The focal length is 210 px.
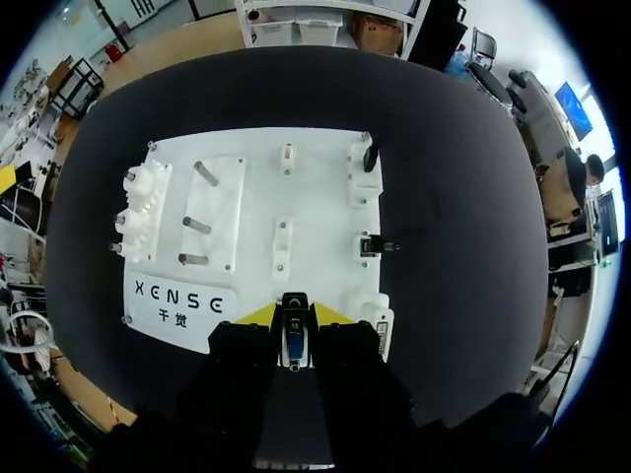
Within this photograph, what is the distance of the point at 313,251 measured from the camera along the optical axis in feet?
0.640

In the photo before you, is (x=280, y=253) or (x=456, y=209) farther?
(x=456, y=209)

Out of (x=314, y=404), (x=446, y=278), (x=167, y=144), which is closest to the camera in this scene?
(x=314, y=404)

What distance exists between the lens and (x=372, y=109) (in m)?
0.237

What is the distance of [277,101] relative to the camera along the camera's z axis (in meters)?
0.238

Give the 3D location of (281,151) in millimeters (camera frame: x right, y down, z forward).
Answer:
(-24, -86, 214)

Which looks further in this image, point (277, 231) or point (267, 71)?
point (267, 71)

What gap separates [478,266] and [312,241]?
0.733ft

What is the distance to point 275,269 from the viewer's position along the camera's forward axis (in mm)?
190

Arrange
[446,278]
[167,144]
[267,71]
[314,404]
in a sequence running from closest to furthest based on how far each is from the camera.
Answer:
[314,404]
[446,278]
[167,144]
[267,71]

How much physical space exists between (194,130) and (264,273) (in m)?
0.211

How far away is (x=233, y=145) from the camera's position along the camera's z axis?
8.50 inches

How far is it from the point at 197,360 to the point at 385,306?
20.4 centimetres

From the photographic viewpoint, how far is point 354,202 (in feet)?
0.662

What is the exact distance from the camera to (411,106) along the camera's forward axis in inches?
9.48

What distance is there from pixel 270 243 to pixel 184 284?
0.101 metres

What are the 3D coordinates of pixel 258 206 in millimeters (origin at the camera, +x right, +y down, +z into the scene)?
(-45, -24, 203)

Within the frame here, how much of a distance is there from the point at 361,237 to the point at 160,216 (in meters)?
0.217

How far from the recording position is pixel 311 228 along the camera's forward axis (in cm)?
19.9

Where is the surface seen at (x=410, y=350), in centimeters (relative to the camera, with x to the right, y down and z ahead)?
(11.9, 13.4, 18.2)

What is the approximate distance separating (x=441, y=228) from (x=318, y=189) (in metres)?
0.151

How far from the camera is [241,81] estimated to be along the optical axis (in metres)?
0.248

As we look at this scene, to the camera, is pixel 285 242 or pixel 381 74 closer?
pixel 285 242
